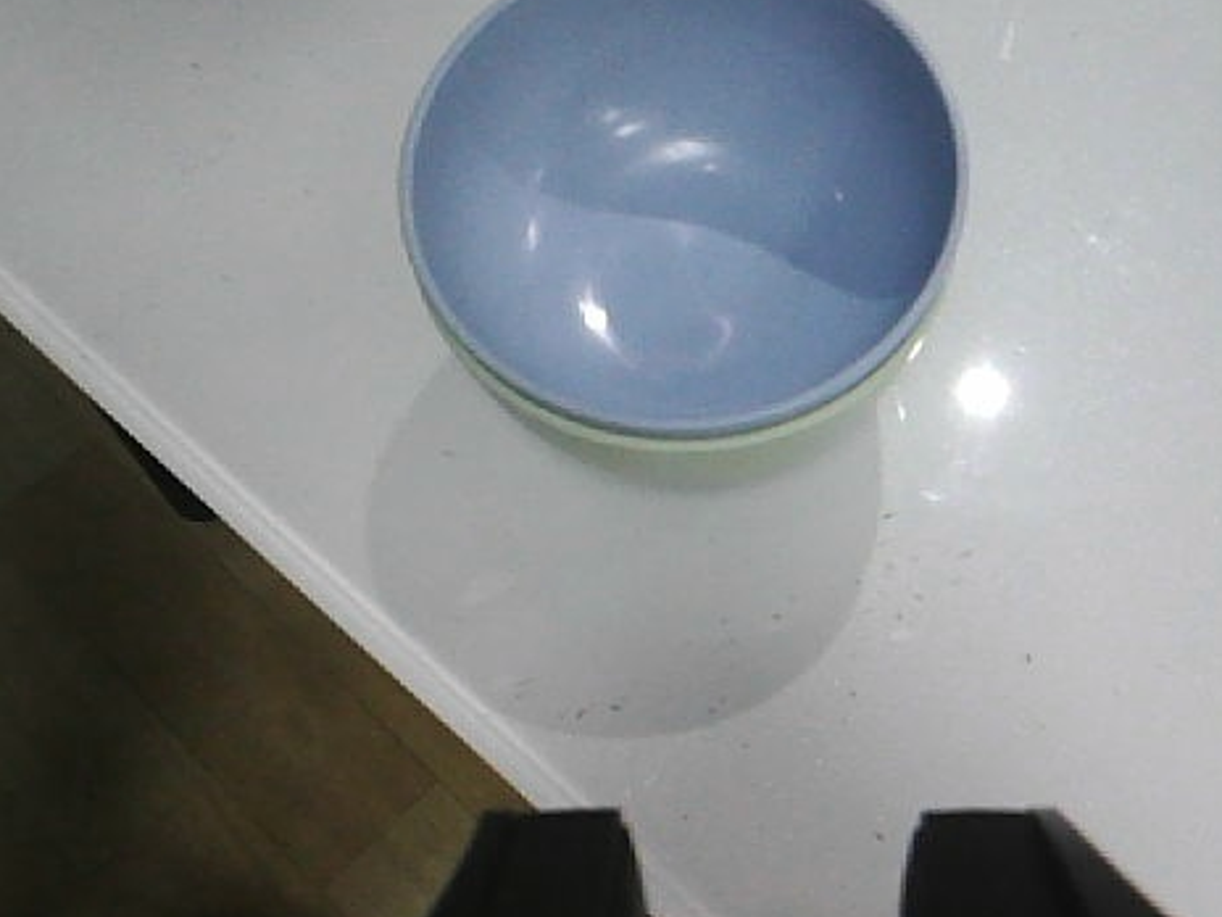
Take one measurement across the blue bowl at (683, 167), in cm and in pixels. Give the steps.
Actual size ≈ 13.2 cm
Edge pixels: (401, 200), (959, 200)
Size in the image = 959 - 401 = 558 px
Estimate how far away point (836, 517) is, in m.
0.353
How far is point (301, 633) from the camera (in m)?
1.191
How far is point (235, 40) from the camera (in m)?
0.422
